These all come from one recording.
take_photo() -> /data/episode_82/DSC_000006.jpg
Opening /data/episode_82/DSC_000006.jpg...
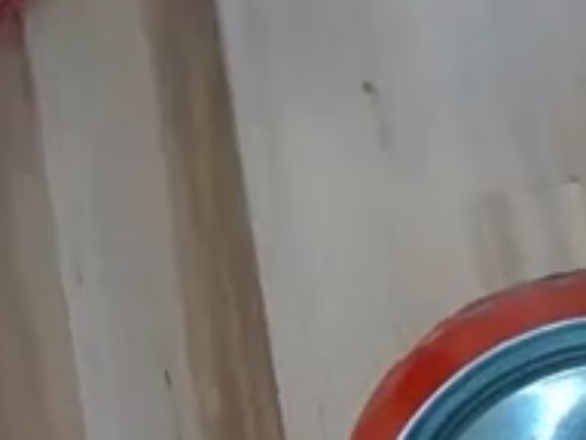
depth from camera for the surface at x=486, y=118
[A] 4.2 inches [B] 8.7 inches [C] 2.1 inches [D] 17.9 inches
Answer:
B
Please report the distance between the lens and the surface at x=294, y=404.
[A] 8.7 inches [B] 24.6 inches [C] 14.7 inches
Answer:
A
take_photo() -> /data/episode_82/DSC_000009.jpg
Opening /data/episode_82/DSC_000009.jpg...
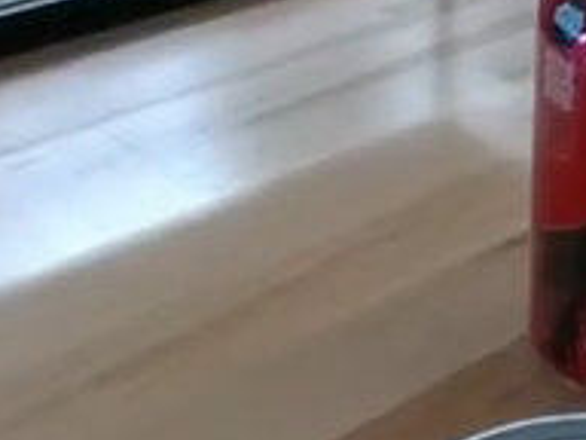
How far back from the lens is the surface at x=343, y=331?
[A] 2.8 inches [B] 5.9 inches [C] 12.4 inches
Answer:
C
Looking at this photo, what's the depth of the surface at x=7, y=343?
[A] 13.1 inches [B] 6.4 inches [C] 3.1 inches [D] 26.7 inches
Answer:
A
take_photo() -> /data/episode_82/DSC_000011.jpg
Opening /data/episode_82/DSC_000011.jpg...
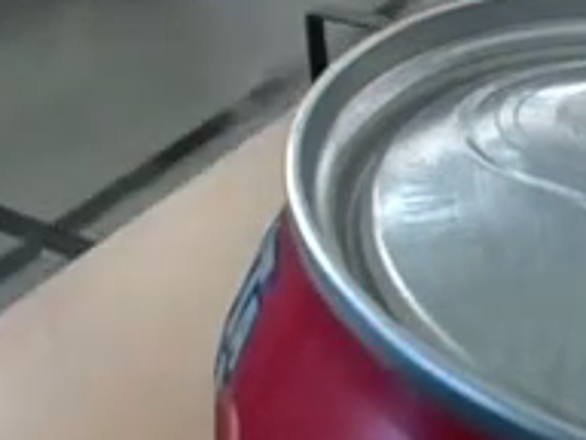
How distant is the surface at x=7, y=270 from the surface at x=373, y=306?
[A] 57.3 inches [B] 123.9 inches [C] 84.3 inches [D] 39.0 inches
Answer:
C
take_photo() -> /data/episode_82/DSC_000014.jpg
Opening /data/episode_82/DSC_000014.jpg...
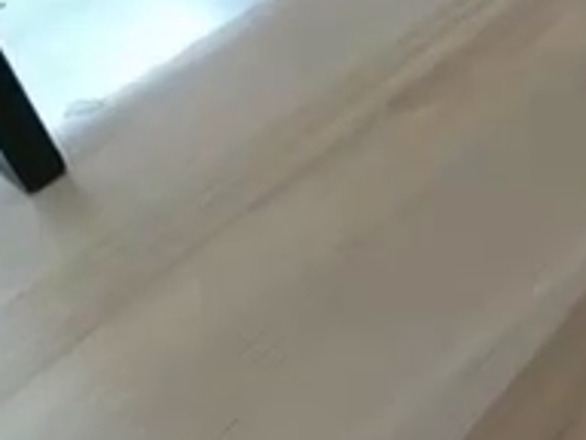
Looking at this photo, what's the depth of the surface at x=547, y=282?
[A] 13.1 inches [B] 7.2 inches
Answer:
B
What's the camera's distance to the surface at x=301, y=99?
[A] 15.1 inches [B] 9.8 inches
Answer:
B
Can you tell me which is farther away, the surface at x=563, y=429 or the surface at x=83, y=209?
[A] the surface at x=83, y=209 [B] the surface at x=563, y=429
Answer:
A
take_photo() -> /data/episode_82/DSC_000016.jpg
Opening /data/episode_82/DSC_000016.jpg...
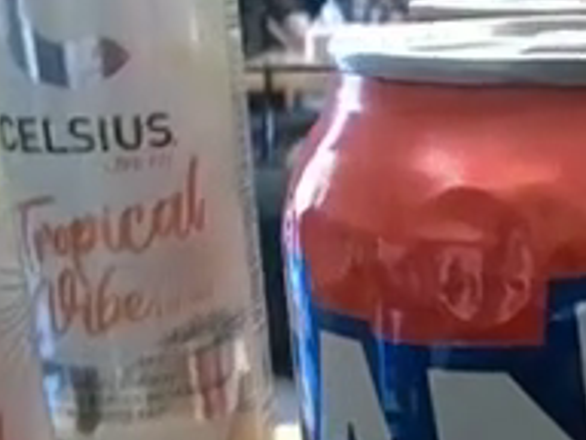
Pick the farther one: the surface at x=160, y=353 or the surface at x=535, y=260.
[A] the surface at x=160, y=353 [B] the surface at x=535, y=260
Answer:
A
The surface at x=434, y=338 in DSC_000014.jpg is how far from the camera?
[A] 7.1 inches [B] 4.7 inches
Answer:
A
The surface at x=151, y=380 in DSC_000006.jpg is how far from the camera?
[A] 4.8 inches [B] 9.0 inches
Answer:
B
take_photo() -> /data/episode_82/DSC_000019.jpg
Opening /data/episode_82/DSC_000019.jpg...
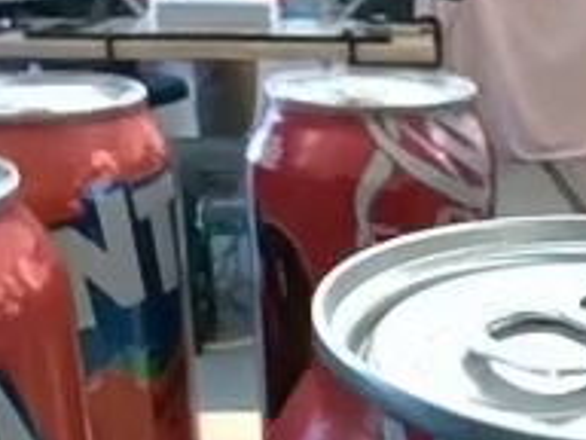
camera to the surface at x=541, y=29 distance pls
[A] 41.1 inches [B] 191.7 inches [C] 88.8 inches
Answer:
B
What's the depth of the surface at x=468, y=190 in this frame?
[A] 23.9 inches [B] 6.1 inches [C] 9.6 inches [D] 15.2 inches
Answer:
C
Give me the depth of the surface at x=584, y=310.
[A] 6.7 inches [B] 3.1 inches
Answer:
B
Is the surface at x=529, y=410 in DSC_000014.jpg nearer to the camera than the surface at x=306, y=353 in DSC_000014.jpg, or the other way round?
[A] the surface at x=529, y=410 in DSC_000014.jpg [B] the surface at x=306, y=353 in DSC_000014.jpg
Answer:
A
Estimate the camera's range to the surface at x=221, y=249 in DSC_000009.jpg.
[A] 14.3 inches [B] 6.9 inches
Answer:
A
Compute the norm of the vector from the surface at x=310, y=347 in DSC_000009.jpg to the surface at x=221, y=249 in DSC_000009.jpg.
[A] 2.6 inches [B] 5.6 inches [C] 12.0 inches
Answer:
A
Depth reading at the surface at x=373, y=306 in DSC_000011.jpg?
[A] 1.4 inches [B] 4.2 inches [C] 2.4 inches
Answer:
C
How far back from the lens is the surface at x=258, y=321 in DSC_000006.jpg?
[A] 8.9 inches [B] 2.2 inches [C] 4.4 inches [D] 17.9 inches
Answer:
A
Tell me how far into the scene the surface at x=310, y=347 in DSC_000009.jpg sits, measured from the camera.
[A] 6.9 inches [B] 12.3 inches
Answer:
B
